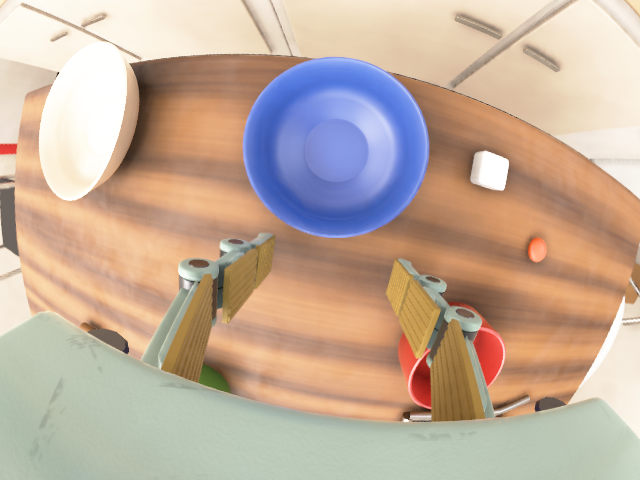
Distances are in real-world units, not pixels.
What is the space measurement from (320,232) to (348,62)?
123mm

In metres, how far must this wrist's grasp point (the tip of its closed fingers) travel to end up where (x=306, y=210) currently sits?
0.052

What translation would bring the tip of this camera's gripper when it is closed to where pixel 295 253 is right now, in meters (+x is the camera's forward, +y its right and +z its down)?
(0.043, -0.031, -0.013)

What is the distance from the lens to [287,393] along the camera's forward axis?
11.04 inches

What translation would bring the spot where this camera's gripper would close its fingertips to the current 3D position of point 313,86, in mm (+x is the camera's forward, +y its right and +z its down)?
(-13, -14, -145)

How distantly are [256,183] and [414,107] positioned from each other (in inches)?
4.83

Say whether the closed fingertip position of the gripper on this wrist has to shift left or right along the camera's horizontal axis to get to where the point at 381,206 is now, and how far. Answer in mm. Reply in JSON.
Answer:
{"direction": "right", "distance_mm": 37}

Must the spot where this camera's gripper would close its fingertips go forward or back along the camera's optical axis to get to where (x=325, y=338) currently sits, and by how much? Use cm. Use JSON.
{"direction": "forward", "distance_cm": 6.1}

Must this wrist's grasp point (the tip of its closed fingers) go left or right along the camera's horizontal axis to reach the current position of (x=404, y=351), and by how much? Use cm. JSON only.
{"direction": "right", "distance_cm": 7.1}

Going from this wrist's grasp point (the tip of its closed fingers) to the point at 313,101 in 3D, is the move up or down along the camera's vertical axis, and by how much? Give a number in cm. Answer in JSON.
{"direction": "up", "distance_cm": 13.7}

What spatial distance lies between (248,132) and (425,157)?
0.124 m

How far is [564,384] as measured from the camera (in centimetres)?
26.5

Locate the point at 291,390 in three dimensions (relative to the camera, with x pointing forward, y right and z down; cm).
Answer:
(27.9, -3.3, 17.6)

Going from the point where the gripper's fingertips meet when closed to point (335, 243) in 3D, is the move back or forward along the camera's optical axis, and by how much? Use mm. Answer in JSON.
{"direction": "forward", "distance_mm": 39}

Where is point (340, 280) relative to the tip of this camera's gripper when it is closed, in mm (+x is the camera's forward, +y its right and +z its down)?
(46, 10, 12)

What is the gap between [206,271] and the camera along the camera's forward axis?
11.8cm

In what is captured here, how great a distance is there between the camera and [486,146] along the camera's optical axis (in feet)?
0.683

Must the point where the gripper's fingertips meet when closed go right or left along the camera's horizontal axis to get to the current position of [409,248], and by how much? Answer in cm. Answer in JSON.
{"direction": "right", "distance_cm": 7.2}

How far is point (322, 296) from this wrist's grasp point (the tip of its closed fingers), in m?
0.059

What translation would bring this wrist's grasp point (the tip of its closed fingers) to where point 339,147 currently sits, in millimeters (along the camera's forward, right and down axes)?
(14, 7, -102)
